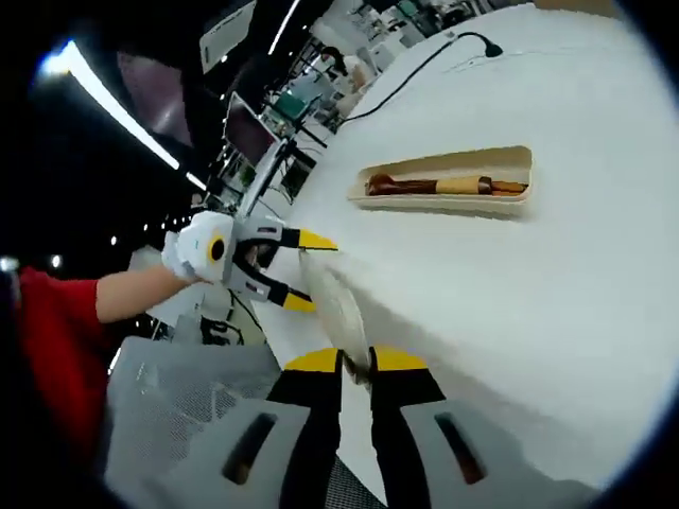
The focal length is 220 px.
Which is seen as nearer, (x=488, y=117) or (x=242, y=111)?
(x=488, y=117)

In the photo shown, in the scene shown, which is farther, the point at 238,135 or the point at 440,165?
the point at 238,135

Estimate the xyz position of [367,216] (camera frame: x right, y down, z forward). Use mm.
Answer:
(21, -40, 285)

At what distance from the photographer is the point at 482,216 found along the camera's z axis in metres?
0.15

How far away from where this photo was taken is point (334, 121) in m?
2.86

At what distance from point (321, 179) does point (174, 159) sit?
165.43 inches

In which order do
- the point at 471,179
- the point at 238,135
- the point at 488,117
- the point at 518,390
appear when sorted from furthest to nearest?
the point at 238,135
the point at 488,117
the point at 471,179
the point at 518,390

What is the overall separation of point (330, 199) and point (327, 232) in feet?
0.28

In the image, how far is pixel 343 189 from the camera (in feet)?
1.29

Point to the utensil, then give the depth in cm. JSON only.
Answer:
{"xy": [446, 186], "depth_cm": 17.4}

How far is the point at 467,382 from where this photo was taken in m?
0.11

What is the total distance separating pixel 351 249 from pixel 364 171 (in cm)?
11.3

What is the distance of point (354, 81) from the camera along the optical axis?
1.90 metres

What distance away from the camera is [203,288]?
2749 millimetres

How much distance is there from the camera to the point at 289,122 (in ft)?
5.45

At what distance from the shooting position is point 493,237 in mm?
139

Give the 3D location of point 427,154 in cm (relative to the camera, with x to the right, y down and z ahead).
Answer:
(9.3, -11.5, 24.7)

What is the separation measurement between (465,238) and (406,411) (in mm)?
140
